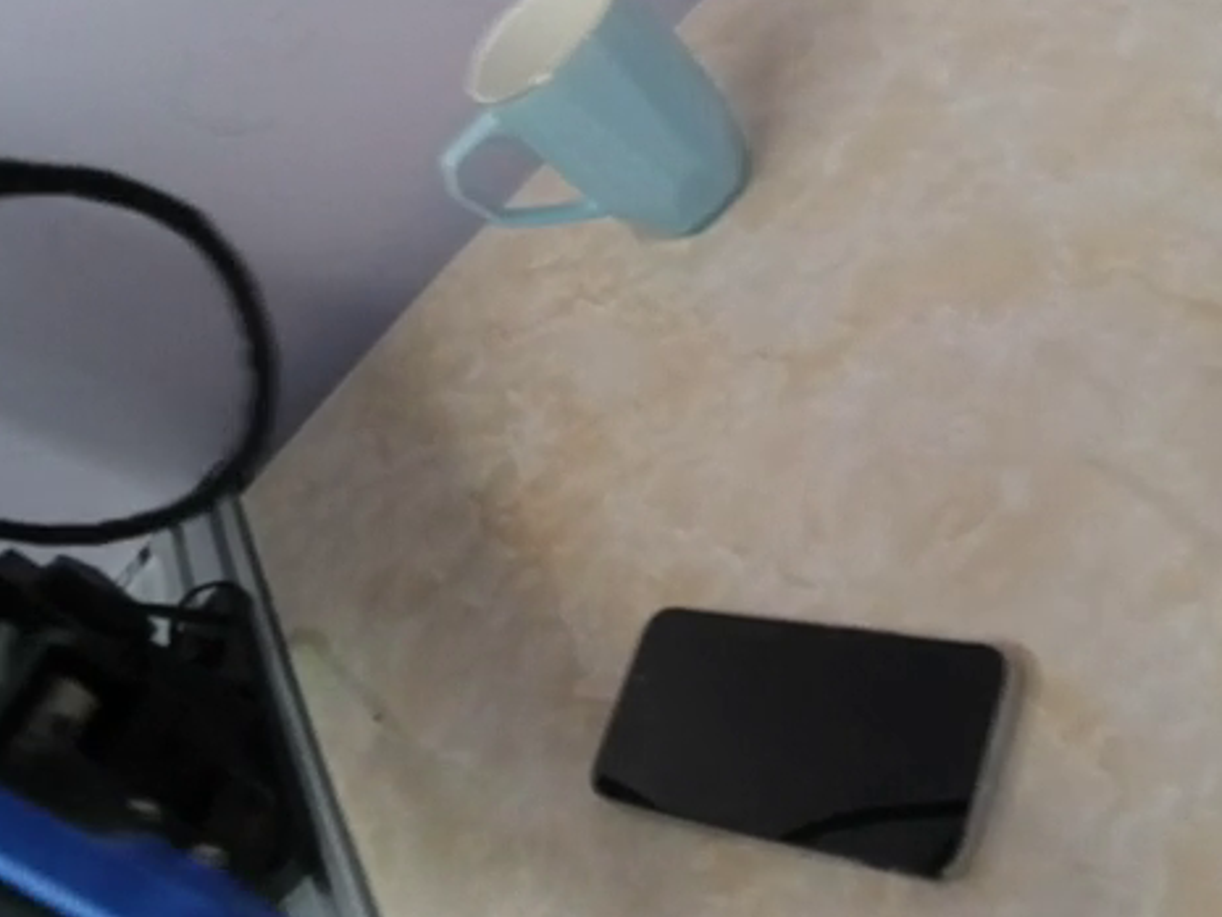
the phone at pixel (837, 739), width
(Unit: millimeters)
~70 mm
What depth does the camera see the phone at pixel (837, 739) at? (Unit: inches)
~15.5 in
